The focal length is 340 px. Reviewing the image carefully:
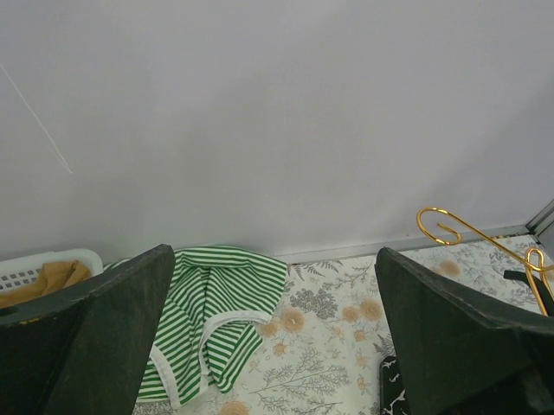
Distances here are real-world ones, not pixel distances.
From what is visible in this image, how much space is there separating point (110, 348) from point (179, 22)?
0.32 meters

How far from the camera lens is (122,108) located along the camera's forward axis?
0.37 m

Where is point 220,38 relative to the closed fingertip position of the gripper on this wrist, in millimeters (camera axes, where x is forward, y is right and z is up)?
(194, -57, 197)

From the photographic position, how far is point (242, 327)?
0.52 metres

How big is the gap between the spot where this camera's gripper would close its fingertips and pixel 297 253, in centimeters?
52.7

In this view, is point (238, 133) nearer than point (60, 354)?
No

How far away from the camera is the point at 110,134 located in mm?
393

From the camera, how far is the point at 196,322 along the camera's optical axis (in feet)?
1.70

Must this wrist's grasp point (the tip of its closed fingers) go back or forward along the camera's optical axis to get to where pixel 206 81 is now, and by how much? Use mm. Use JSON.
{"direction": "forward", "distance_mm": 224}

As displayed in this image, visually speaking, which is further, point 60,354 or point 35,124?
point 35,124

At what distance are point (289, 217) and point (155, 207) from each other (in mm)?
223

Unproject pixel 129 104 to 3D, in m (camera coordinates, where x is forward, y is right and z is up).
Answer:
(0.371, -0.167, 0.120)

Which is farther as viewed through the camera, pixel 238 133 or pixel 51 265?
pixel 51 265

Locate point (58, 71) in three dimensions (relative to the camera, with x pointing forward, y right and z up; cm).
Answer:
(32.9, -21.9, 14.0)

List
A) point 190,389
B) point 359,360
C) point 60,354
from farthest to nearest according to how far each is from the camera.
point 359,360 > point 190,389 > point 60,354

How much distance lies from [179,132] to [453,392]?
1.300 feet

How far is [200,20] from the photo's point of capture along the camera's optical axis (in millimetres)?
326

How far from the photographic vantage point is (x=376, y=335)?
0.57 metres

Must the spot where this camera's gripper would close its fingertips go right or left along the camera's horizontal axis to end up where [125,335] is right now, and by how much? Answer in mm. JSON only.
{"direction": "left", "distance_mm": 44}

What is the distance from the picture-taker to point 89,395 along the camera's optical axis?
8.6 cm

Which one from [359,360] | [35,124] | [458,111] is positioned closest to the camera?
[35,124]

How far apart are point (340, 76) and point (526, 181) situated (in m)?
0.53

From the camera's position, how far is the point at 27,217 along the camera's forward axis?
0.46 meters

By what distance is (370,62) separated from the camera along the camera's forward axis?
40.4cm

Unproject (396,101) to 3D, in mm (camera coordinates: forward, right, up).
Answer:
(456, 160, 151)

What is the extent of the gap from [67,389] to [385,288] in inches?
4.38

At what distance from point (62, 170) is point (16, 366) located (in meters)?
0.42
